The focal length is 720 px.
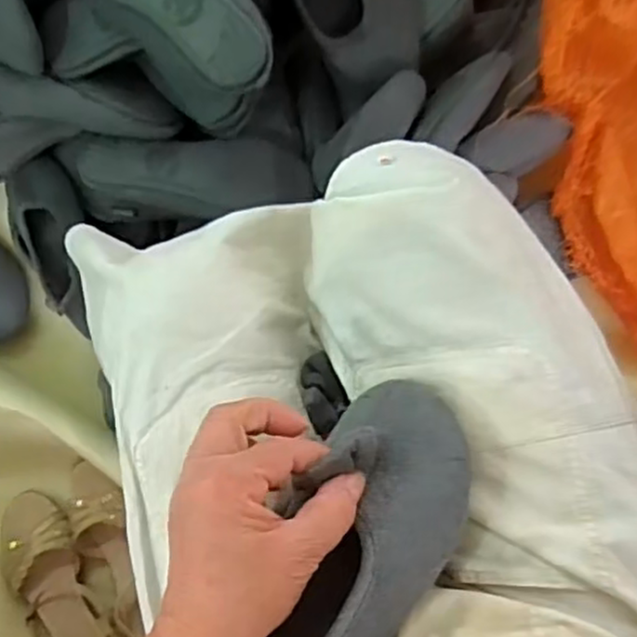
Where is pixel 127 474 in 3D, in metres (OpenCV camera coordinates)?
(-0.118, 0.098, 0.432)

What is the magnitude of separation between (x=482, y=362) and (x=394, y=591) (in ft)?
0.426

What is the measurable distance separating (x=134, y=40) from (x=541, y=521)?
548 mm

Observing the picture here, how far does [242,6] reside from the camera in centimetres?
65.6

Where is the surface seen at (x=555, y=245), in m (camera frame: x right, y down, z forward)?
(0.252, -0.072, 0.797)

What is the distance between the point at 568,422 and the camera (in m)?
0.386

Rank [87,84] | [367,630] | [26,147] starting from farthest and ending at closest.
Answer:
[26,147] → [87,84] → [367,630]

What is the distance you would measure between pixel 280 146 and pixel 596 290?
1.217ft

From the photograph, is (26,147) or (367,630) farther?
(26,147)

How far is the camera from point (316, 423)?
45.2 cm

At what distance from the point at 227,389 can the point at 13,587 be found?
0.554 metres

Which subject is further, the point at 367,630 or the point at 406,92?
the point at 406,92

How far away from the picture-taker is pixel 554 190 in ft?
2.592

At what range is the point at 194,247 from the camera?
452 mm

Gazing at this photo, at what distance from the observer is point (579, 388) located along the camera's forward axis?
398 mm

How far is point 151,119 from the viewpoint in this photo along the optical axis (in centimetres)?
71.5

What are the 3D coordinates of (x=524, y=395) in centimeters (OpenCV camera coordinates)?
(10.8, 4.3, 38.3)

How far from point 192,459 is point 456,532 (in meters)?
0.141

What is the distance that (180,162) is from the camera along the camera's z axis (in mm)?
766

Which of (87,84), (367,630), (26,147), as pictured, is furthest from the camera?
(26,147)

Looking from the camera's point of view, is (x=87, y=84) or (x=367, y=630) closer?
(x=367, y=630)

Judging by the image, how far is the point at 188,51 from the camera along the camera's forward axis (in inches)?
25.84

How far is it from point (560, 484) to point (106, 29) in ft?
1.888
